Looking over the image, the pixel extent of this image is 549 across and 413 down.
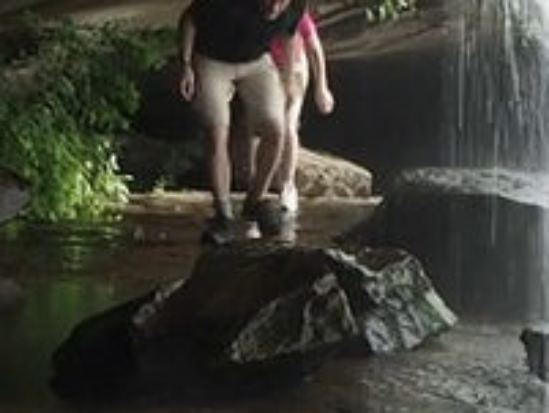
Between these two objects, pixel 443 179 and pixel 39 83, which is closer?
pixel 443 179

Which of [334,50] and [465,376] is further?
[334,50]

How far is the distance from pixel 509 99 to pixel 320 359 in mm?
9857

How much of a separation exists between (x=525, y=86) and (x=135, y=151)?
160 inches

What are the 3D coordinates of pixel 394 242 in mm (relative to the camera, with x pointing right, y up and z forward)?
(814, -241, 10651)

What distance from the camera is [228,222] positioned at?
1076 centimetres

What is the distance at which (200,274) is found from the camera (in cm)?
744

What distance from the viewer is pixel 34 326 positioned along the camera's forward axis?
328 inches

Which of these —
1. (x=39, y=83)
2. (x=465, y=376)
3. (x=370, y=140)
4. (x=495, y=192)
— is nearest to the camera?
(x=465, y=376)

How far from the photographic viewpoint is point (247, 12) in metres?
10.2

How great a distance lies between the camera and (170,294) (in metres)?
7.28

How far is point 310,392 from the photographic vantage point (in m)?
6.85

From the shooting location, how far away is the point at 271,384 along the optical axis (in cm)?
690

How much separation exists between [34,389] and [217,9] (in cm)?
405

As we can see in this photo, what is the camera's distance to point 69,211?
43.2 ft

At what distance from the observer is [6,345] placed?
25.6 feet

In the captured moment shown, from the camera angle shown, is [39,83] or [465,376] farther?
[39,83]

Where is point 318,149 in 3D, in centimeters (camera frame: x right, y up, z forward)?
(50, 65, 1788)

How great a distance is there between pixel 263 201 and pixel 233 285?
13.0 feet

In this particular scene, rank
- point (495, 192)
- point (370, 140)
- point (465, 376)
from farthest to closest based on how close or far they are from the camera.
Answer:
1. point (370, 140)
2. point (495, 192)
3. point (465, 376)

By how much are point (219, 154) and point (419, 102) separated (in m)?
6.93

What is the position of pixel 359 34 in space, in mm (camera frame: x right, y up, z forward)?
(826, 1683, 15327)

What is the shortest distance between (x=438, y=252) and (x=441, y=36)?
223 inches
